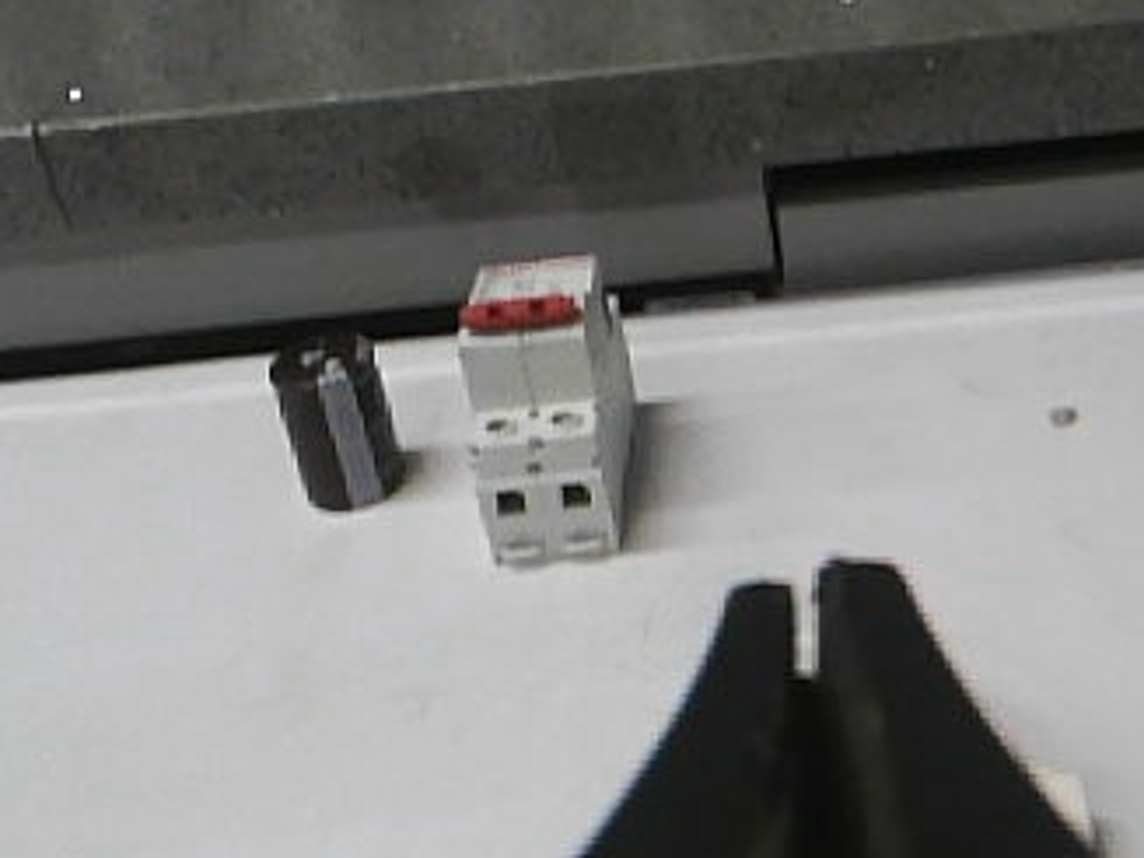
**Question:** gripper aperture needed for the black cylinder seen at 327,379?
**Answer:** approximately 2.7 centimeters

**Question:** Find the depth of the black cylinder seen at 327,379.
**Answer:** approximately 48.9 centimeters

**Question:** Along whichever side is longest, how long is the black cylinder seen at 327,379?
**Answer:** approximately 5.0 centimeters

